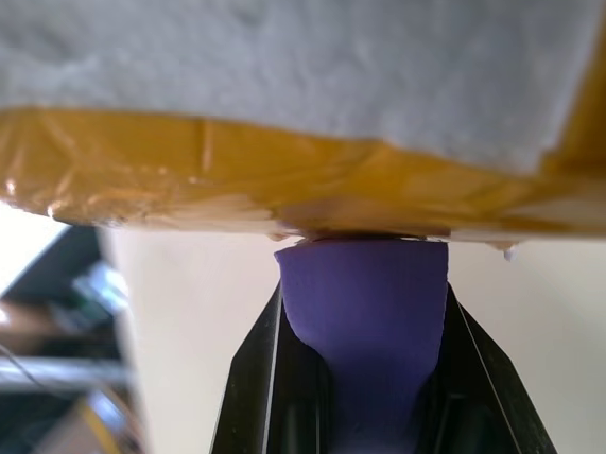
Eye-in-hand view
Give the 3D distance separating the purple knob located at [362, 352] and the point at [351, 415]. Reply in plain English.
Straight line: 1.2 cm.
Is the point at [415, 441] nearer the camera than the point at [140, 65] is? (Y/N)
N
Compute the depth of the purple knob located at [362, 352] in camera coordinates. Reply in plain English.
The camera is 6.2 cm from the purple knob located at [362, 352].
